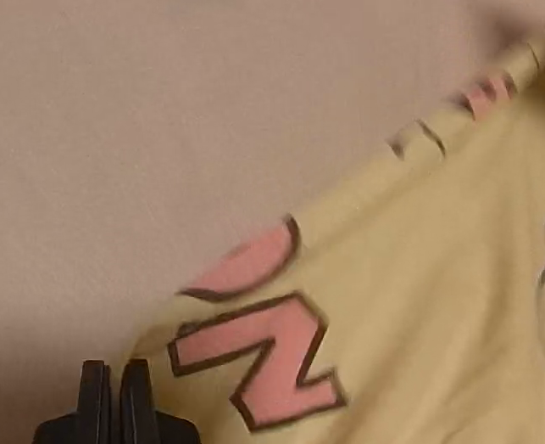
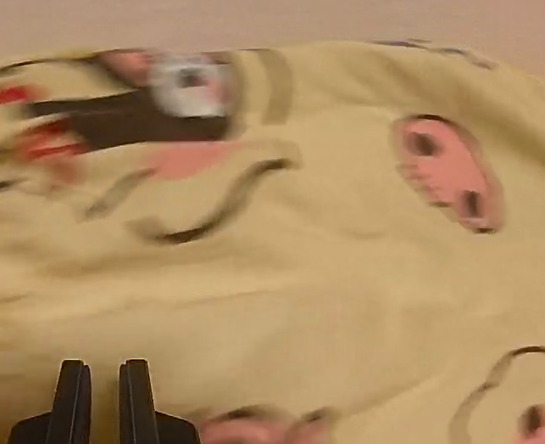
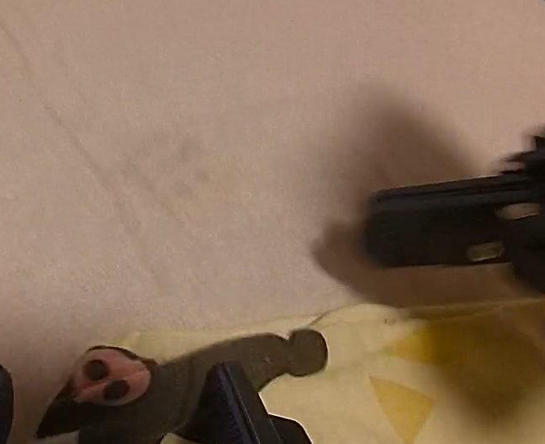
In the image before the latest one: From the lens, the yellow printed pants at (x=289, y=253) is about 6 in away.
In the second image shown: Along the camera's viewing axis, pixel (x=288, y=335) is 6 in out.
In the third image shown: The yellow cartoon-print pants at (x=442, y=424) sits 6 in from the camera.
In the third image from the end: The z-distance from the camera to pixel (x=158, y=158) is 7 in.
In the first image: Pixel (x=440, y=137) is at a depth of 8 in.
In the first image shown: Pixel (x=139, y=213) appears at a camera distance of 6 in.
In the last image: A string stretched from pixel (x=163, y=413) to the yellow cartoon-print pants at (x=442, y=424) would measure 3 in.
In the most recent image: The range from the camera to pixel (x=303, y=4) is 9 in.
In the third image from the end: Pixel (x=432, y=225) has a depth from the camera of 7 in.
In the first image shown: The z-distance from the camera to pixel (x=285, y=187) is 7 in.
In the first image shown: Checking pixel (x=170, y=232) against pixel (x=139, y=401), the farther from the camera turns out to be pixel (x=170, y=232).
